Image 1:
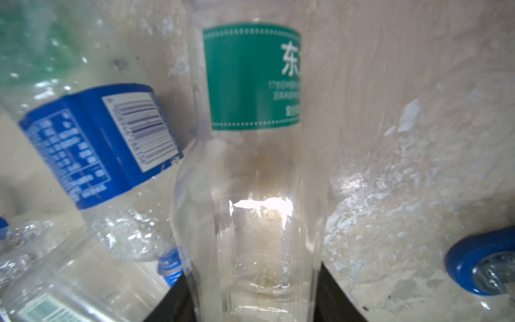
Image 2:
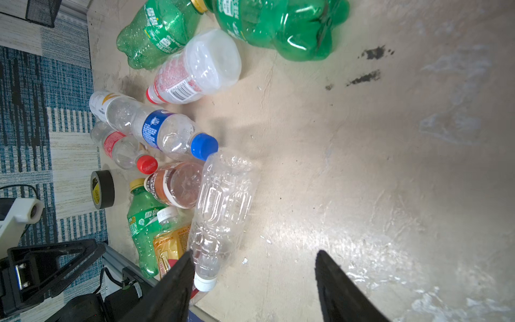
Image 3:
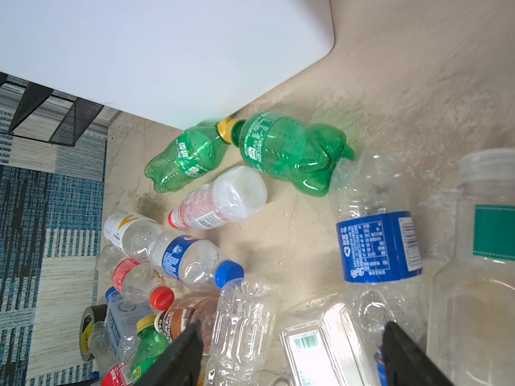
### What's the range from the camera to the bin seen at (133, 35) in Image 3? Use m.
0.244 metres.

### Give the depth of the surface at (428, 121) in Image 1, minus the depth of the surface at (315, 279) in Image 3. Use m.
-0.150 metres.

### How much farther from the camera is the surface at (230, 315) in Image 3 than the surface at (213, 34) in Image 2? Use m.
0.069 metres.

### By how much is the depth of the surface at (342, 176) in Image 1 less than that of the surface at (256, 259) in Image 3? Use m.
0.196 metres.

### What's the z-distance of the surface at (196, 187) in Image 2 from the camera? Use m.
0.241 metres.

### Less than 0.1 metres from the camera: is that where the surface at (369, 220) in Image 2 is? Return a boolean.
False

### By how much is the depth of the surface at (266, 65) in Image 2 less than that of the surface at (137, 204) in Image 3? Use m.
0.385 metres.

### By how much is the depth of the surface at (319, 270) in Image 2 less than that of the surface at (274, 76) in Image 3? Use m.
0.211 metres.

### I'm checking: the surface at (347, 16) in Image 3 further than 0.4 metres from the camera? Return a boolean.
False

